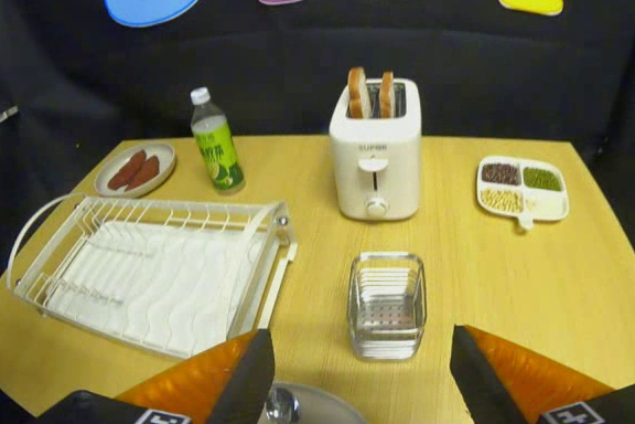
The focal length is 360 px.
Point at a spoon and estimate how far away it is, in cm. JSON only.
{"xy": [283, 409], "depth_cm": 29.0}
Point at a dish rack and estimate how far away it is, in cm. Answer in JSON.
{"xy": [151, 271], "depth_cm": 46.4}
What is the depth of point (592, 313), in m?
0.363
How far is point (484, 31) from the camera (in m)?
0.661
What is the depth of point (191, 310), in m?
0.407
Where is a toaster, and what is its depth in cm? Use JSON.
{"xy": [372, 140], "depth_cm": 44.7}
